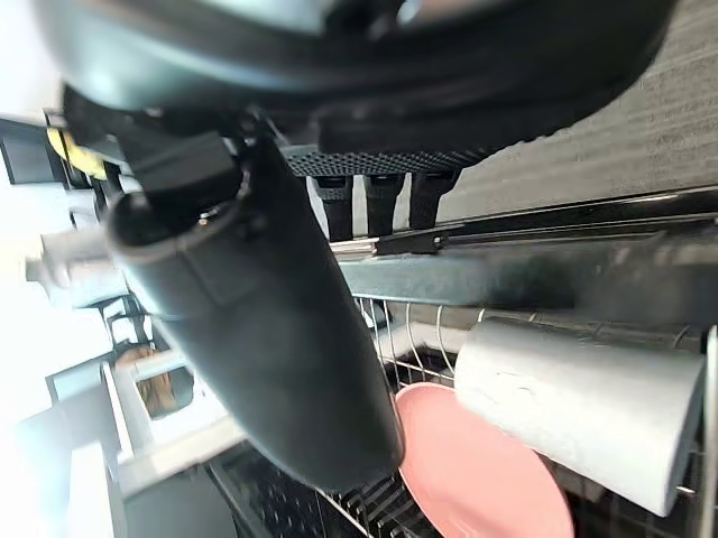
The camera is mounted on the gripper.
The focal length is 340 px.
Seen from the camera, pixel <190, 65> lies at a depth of 0.040m.
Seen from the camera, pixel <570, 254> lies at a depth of 0.135m.
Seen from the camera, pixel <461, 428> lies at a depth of 0.318m.
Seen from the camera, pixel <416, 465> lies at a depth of 0.370m.
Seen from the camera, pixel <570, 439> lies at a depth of 0.157m.
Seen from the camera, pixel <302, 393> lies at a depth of 0.064m.
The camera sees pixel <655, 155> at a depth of 0.518m.
